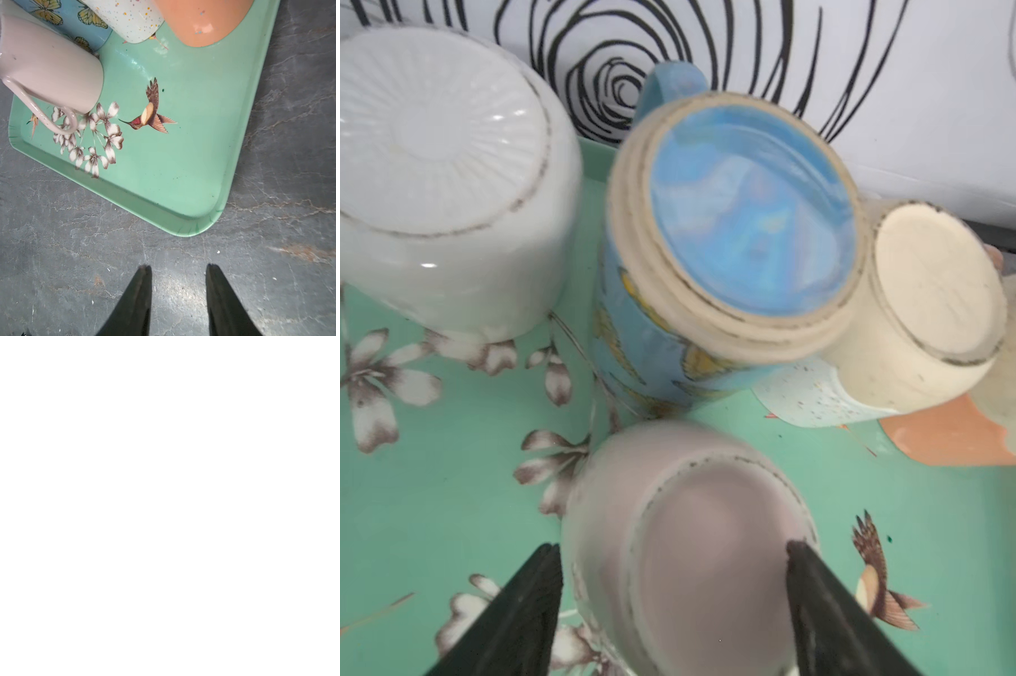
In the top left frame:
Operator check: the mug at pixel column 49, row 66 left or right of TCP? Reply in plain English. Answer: Compared with the jaws, the mug at pixel column 49, row 66 is off to the left.
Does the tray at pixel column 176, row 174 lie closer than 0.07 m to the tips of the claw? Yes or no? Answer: No
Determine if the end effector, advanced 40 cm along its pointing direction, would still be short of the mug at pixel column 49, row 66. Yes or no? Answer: No
